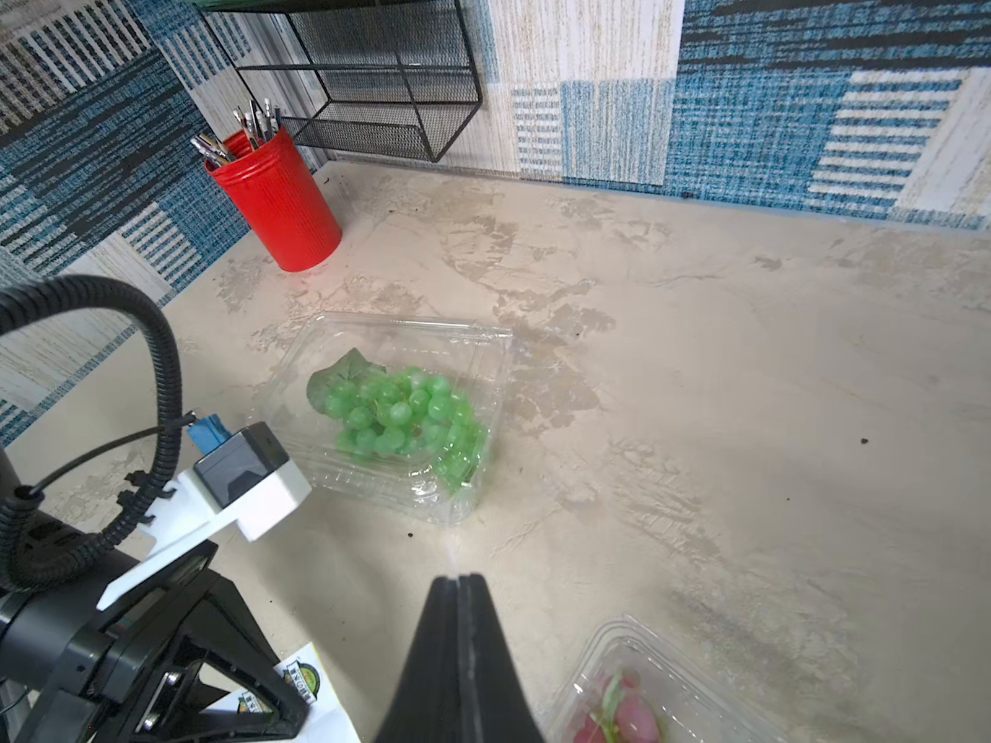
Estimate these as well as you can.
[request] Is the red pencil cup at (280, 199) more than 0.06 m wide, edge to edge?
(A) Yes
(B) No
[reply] (A) Yes
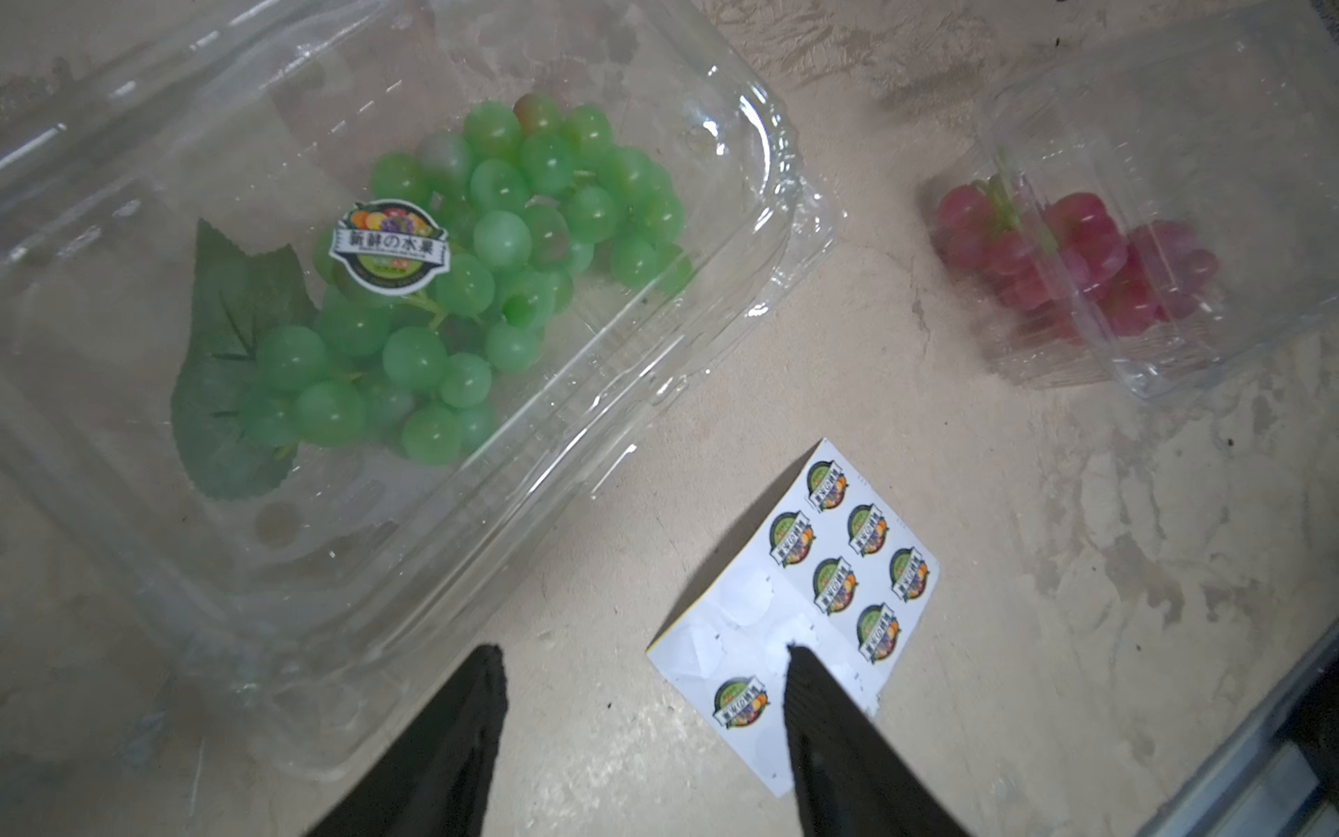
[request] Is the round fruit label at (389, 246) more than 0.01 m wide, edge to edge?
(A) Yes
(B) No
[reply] (A) Yes
